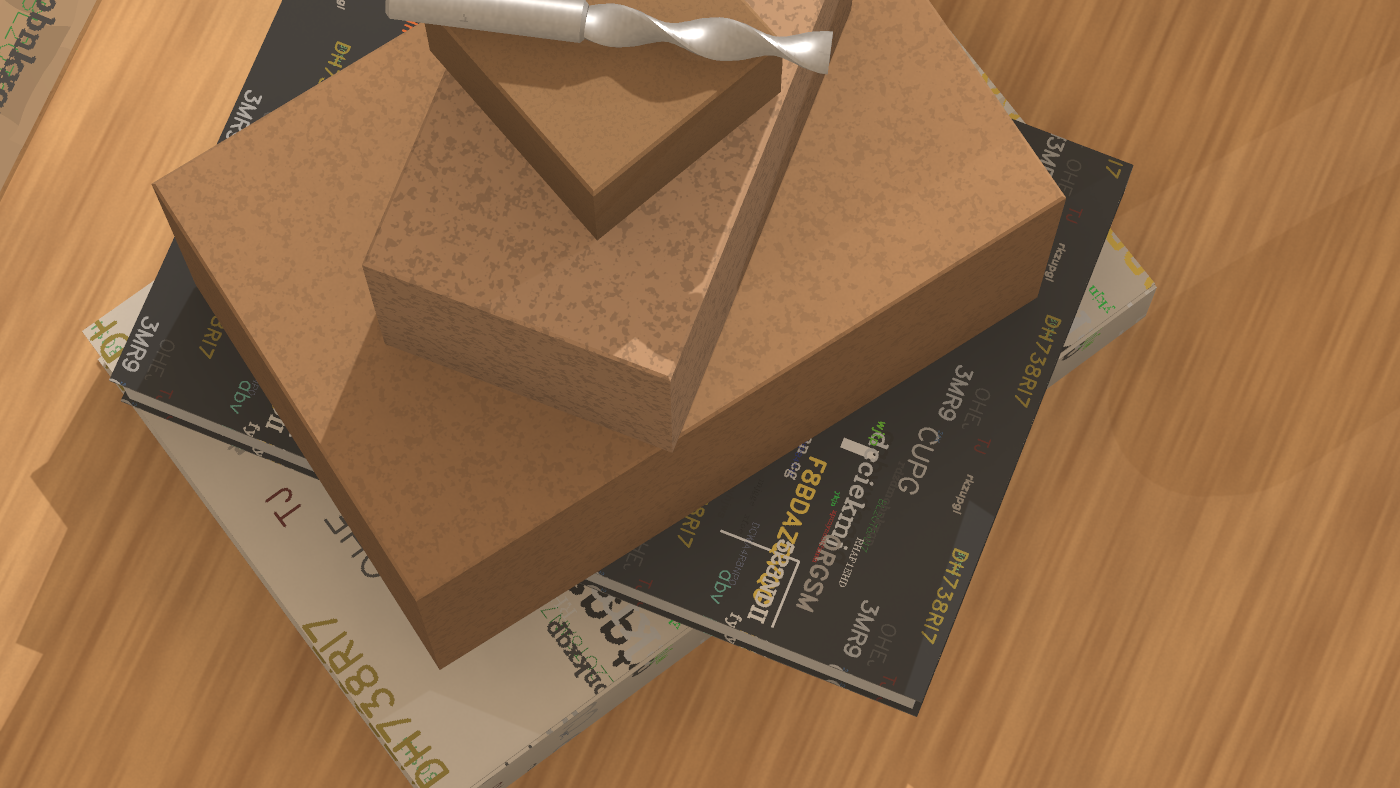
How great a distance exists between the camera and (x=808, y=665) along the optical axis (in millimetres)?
1080

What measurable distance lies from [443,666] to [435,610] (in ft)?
0.220

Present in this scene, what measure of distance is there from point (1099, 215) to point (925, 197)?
0.108 m

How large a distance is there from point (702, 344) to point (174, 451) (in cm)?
20.6

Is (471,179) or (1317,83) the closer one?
(471,179)

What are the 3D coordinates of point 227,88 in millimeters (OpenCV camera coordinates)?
(-136, -88, 1158)

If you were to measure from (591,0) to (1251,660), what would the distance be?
1.062ft

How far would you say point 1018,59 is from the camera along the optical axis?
3.806 ft

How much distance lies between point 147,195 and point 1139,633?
30.8 centimetres

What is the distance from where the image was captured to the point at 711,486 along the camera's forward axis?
1.055 metres

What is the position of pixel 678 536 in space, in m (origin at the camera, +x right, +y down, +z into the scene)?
(-0.006, 0.038, 1.069)

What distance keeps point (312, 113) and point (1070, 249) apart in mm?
217

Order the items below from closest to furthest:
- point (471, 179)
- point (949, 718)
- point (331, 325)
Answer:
1. point (471, 179)
2. point (331, 325)
3. point (949, 718)

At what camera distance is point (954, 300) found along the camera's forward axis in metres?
1.027

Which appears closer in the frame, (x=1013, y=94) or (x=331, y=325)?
(x=331, y=325)

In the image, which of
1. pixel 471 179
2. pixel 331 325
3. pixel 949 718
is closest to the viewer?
pixel 471 179

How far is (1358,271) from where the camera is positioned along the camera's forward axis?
1.144m

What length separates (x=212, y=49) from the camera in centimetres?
116.1

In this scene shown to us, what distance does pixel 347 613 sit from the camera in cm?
108.8

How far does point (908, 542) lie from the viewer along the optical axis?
3.507 feet

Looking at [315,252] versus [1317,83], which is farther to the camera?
[1317,83]

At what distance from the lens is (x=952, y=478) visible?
107.3 cm

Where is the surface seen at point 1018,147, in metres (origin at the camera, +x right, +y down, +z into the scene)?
(0.079, -0.061, 1.001)
